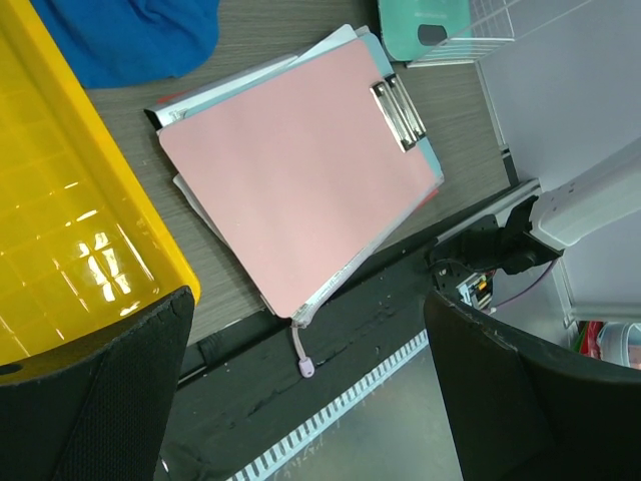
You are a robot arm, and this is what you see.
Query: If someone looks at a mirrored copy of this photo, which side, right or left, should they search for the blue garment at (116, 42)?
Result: right
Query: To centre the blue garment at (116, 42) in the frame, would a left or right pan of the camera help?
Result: left
